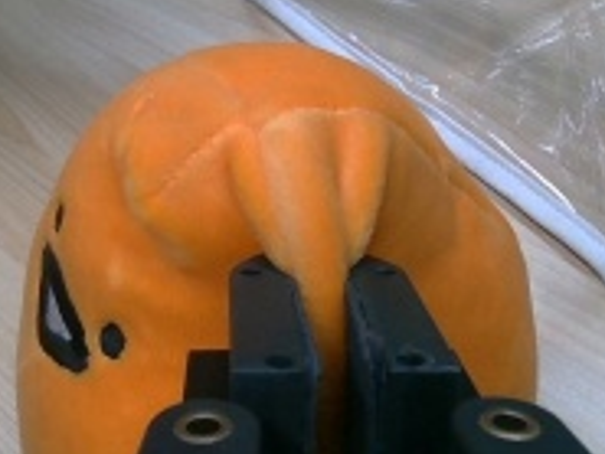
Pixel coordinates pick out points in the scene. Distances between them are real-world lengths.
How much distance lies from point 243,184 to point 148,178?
0.01m

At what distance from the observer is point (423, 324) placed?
3.31 inches

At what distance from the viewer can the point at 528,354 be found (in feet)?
0.49

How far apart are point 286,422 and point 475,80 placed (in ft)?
0.82

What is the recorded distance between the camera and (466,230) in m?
0.14

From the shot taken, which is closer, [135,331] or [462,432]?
[462,432]

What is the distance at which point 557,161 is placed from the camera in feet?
0.91

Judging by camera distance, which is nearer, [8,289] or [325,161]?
[325,161]

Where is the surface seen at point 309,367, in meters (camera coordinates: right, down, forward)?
(0.001, 0.015, 0.075)

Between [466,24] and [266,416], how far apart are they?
0.28 meters

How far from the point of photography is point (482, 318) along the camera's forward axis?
13.3 cm

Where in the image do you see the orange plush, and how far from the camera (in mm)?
(279, 259), 99 mm

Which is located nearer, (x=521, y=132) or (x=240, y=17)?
(x=521, y=132)

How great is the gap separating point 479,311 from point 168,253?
2.37 inches

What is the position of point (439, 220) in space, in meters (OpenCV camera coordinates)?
(0.024, -0.001, 0.131)

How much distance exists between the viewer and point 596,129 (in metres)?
0.29

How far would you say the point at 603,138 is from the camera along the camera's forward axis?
28.5cm

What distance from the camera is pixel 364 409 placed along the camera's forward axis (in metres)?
0.08
